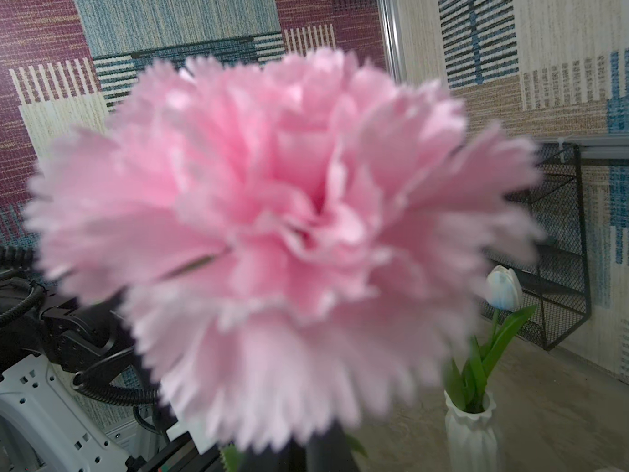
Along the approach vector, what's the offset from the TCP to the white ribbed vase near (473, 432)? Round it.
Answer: 14 cm.
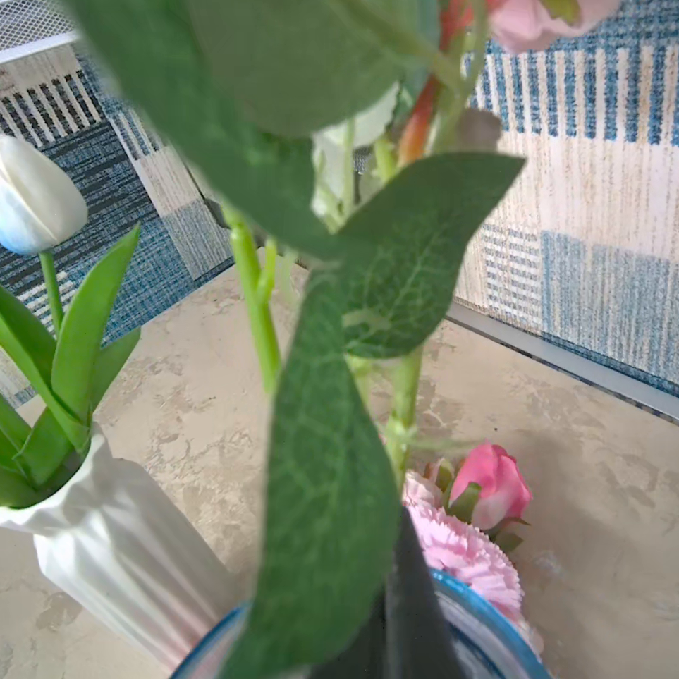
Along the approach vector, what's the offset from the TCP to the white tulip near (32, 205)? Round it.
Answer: 11 cm.
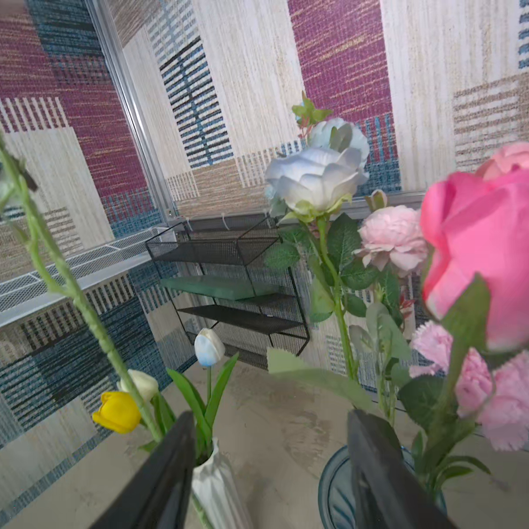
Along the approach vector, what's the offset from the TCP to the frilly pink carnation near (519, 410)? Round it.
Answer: 4 cm.
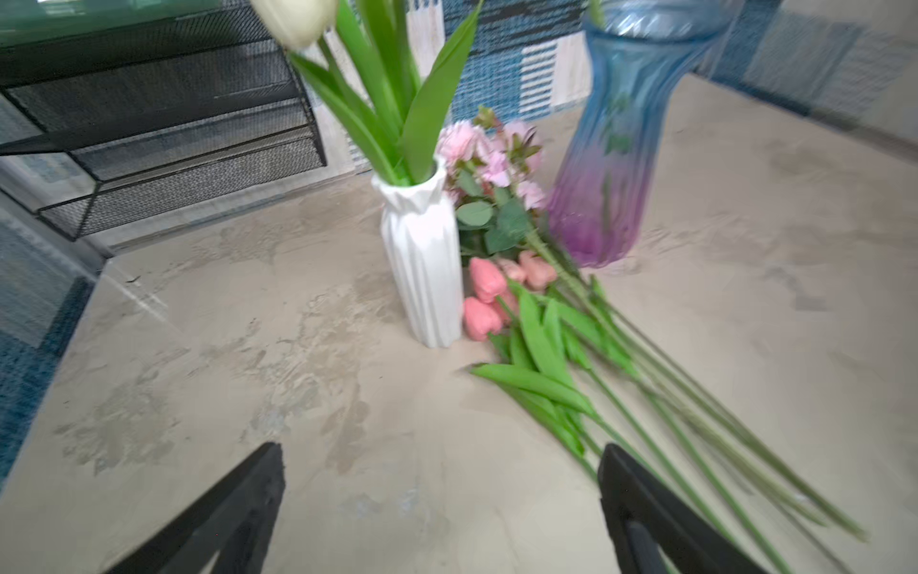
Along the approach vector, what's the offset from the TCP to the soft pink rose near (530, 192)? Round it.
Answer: 35 cm.
